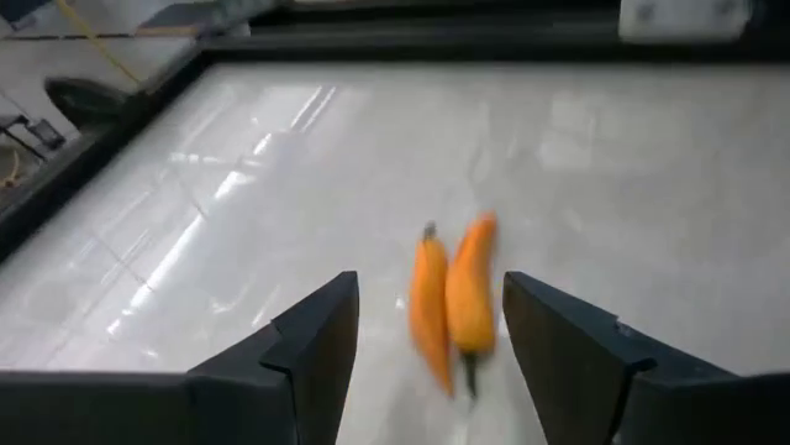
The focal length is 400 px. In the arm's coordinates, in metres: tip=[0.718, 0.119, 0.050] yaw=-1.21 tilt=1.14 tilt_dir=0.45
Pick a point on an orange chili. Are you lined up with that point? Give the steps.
Orange chili: at (451, 303)
Going straight down, the gripper lands at: (445, 336)
Error right in the image: about 0.003 m
Error up in the image: about 0.010 m
Image right, in the arm's axes = (cos(yaw), sin(yaw)) = (cos(-1.21), sin(-1.21)) = (0.353, -0.936)
Image up, in the arm's axes = (-sin(yaw), cos(yaw)) = (0.936, 0.353)
Move = error right * image right + error up * image up = 0.003 * (0.353, -0.936) + 0.010 * (0.936, 0.353) = (0.010, 0.001) m
Goal = tip + move = (0.718, 0.119) + (0.010, 0.001) = (0.728, 0.120) m
Length of the move = sqrt(0.010^2 + 0.001^2) = 0.010 m
Lined up (within 0.02 m)? 0.010 < 0.02, so yes
